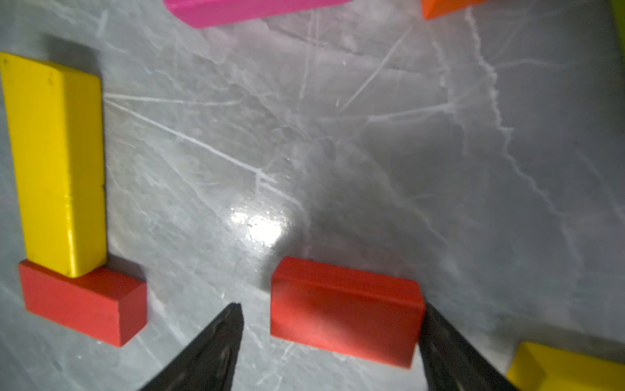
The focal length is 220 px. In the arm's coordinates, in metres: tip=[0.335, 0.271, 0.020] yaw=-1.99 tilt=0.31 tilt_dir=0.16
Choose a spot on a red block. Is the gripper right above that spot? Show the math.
Red block: at (341, 310)
Where the gripper would land: (320, 316)
Gap right in the picture ≈ 0.009 m
Gap up in the picture ≈ 0.009 m
Picture right, in the arm's axes = (cos(yaw), sin(yaw)) = (cos(-1.99), sin(-1.99)) = (-0.407, -0.913)
Picture up, in the arm's axes = (-sin(yaw), cos(yaw)) = (0.913, -0.407)
Move = gap right × picture right + gap up × picture up = 0.009 × (-0.407, -0.913) + 0.009 × (0.913, -0.407) = (0.005, -0.012) m
Goal = tip + move = (0.335, 0.271) + (0.005, -0.012) = (0.340, 0.259) m
Length of the move = √(0.005² + (-0.012)²) = 0.013 m
Lined up (within 0.02 m)? 0.013 < 0.02, so yes
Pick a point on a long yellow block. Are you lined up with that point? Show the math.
Long yellow block: at (545, 368)
Where the gripper would land: (320, 316)
Gap right in the picture ≈ 0.084 m
Gap up in the picture ≈ -0.006 m
Picture right, in the arm's axes = (cos(yaw), sin(yaw)) = (cos(-1.99), sin(-1.99)) = (-0.407, -0.913)
Picture up, in the arm's axes = (-sin(yaw), cos(yaw)) = (0.913, -0.407)
Move = gap right × picture right + gap up × picture up = 0.084 × (-0.407, -0.913) + (-0.006) × (0.913, -0.407) = (-0.040, -0.074) m
Goal = tip + move = (0.335, 0.271) + (-0.040, -0.074) = (0.295, 0.197) m
Length of the move = √((-0.040)² + (-0.074)²) = 0.084 m
Lined up (within 0.02 m)? 0.084 ≥ 0.02, so no
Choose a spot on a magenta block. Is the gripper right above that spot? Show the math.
Magenta block: at (200, 14)
Where the gripper would land: (320, 316)
Gap right in the picture ≈ -0.042 m
Gap up in the picture ≈ 0.108 m
Picture right, in the arm's axes = (cos(yaw), sin(yaw)) = (cos(-1.99), sin(-1.99)) = (-0.407, -0.913)
Picture up, in the arm's axes = (-sin(yaw), cos(yaw)) = (0.913, -0.407)
Move = gap right × picture right + gap up × picture up = -0.042 × (-0.407, -0.913) + 0.108 × (0.913, -0.407) = (0.116, -0.006) m
Goal = tip + move = (0.335, 0.271) + (0.116, -0.006) = (0.451, 0.265) m
Length of the move = √(0.116² + (-0.006)²) = 0.116 m
Lined up (within 0.02 m)? 0.116 ≥ 0.02, so no
